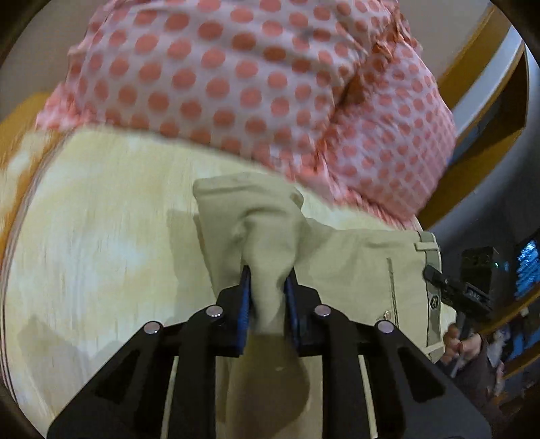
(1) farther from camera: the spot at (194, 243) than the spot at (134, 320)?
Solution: yes
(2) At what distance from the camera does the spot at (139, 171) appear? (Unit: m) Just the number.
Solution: 0.192
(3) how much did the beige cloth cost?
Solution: i can't tell what it cost just from the photo.
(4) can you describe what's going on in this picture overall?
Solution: a crumpled beige cloth with a dark beaded-looking edge is bunched up in the middle of the view, over a cream surface. behind it there's a pinkish-red fabric with lighter spots, and the far right side is dark. rows of pale, blurry streaks show across parts of the image.
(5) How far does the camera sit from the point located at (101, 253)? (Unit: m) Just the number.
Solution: 0.127
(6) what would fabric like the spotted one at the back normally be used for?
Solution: fabric like that is usually used for things like bedding, covers or clothing.
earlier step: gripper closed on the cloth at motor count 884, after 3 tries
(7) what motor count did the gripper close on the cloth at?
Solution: it closed on the cloth at motor count 884.
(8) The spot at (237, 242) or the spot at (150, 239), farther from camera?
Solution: spot at (150, 239)
